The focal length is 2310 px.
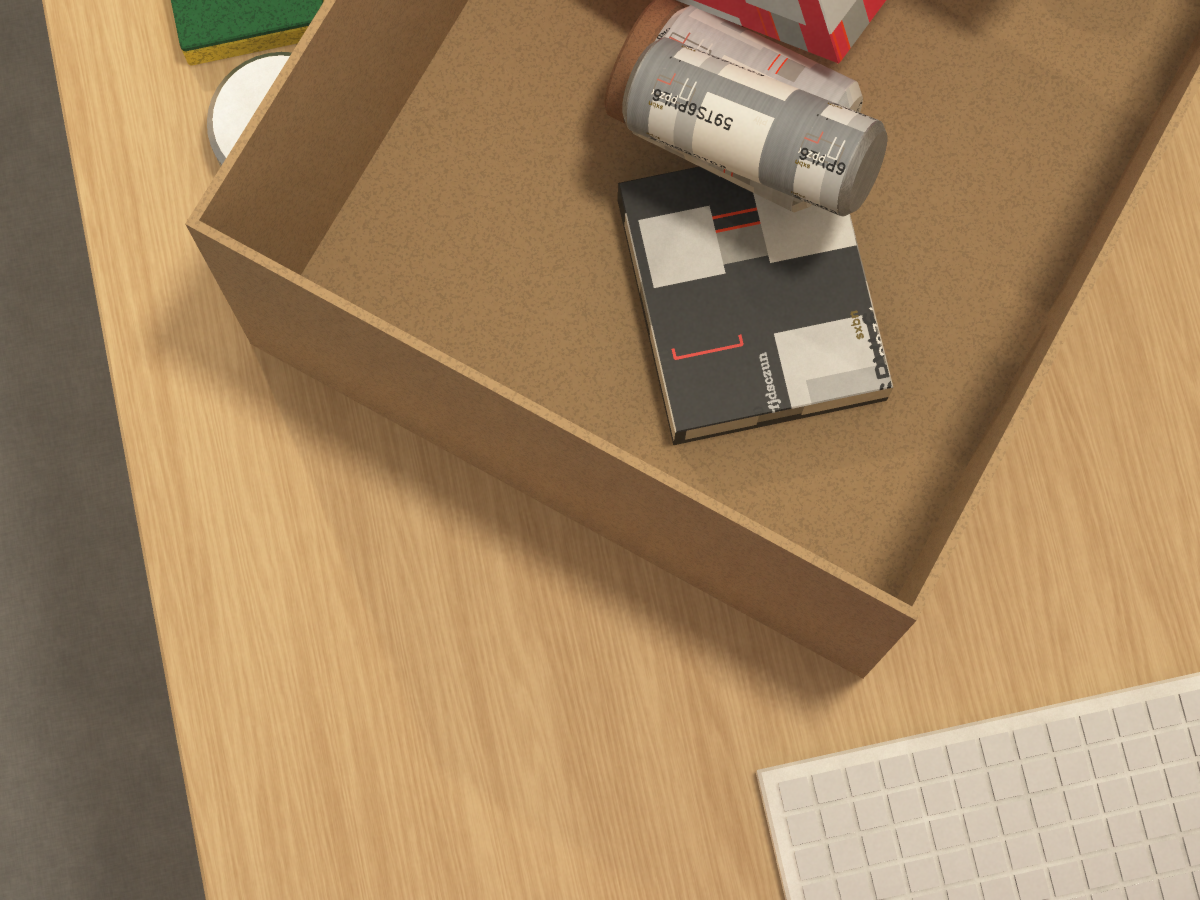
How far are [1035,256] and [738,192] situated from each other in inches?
7.09

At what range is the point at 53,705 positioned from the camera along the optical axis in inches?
83.19

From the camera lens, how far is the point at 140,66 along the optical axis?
137.4 centimetres

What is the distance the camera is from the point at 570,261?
52.93 inches

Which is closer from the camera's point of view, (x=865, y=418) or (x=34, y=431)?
(x=865, y=418)

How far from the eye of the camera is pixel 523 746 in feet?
4.22

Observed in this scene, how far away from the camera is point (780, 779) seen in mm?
1268

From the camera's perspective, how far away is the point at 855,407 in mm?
1326

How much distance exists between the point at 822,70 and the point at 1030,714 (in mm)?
373

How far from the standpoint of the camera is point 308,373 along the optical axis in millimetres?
1325

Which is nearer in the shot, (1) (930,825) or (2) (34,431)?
(1) (930,825)

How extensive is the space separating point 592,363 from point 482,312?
2.78 inches

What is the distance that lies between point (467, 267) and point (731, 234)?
156 mm

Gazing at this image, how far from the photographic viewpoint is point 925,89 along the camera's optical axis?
1.37 metres

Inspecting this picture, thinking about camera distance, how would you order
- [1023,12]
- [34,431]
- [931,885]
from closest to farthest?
[931,885] → [1023,12] → [34,431]

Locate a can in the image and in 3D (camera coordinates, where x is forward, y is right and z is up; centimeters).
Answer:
(754, 126), at (119.2, 8.0, 16.7)

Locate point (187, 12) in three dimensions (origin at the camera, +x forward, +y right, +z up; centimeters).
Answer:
(135.1, -24.1, 25.6)

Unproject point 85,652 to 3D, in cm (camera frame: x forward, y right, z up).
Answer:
(212.4, -47.3, -18.6)
